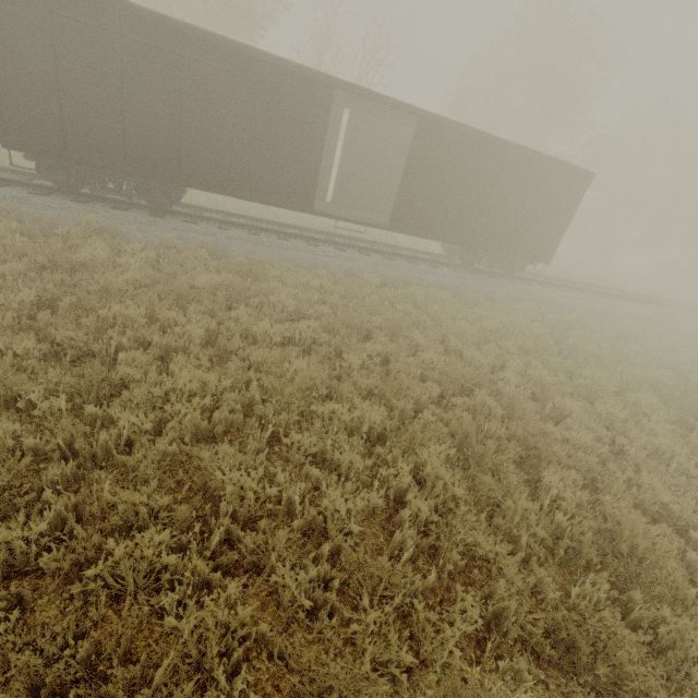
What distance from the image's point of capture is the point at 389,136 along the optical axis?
14.0 meters

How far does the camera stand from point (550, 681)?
312 cm

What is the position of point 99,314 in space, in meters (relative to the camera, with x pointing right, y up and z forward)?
(-3.98, 0.55, 5.57)

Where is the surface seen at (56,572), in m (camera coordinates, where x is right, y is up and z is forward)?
(-2.24, -1.71, 2.67)

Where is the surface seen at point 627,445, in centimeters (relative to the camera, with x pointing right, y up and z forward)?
(529, -183, 662)

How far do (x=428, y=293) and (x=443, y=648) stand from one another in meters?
10.3

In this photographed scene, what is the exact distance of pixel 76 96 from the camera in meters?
8.57

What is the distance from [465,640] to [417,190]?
39.5 ft

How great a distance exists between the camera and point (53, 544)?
2.93 metres

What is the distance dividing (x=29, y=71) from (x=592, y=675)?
558 inches

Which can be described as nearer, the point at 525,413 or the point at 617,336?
the point at 525,413

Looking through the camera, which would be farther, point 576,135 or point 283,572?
point 576,135

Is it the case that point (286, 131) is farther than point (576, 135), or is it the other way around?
point (576, 135)

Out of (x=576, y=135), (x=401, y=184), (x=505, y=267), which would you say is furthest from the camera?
(x=576, y=135)

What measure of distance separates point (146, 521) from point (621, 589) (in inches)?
205

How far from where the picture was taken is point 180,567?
2.92 metres

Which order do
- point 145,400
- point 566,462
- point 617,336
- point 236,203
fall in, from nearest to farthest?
1. point 145,400
2. point 566,462
3. point 617,336
4. point 236,203

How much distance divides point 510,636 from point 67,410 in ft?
18.0

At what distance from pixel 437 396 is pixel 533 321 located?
7.99 metres

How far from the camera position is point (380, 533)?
3.98m

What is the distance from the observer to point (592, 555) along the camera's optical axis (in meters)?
3.92

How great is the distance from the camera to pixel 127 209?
10.7 metres

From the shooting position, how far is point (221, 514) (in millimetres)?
3484
